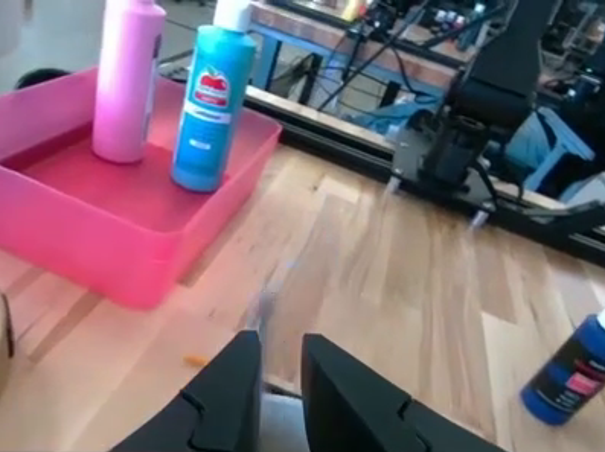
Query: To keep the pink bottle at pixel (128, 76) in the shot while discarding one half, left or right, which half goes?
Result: right
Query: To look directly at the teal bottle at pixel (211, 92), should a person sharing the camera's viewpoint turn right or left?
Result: left
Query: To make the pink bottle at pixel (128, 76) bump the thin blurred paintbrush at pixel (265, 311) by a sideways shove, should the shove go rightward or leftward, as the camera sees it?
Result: rightward
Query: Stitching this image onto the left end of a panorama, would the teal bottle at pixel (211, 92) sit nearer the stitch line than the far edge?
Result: no
